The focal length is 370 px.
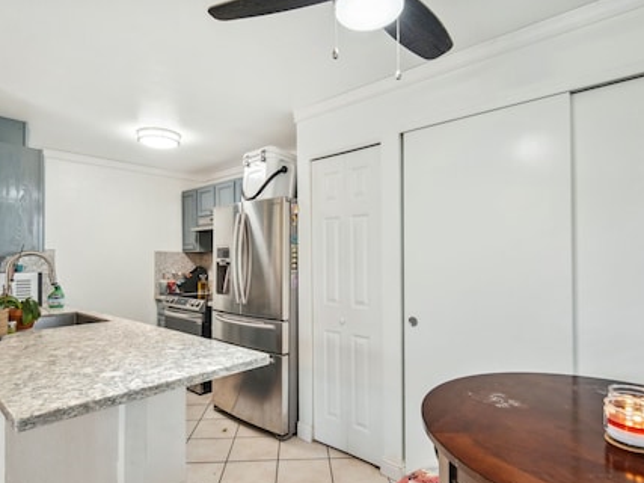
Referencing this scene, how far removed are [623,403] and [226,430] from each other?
2679mm

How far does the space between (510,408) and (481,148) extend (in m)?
1.37

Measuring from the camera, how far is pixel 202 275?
4276 mm

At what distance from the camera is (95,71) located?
2.13 metres

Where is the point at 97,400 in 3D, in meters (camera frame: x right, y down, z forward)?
(-0.60, 0.42, 0.95)

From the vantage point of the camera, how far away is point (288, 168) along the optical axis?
3.02 meters

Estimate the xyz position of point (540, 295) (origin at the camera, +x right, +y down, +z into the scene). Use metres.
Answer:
(1.02, 0.26, 1.75)

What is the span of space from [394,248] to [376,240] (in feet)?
0.54

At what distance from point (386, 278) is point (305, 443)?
138 centimetres

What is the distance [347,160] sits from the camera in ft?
8.25

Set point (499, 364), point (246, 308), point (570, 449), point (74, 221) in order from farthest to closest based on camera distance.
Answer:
1. point (74, 221)
2. point (246, 308)
3. point (499, 364)
4. point (570, 449)

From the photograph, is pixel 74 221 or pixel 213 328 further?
pixel 74 221

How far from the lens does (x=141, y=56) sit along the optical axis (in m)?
1.98

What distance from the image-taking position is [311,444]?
2.58 metres

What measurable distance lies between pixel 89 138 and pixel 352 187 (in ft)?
7.99

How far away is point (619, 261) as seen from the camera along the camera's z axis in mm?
1611

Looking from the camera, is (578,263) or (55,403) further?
(578,263)

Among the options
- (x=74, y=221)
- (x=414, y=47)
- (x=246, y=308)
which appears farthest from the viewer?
(x=74, y=221)

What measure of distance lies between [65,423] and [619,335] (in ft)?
7.69

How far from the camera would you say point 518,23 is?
1785mm

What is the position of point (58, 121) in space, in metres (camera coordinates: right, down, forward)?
(-2.03, -0.91, 2.85)

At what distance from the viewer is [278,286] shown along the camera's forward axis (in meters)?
2.72

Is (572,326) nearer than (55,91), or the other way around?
(572,326)
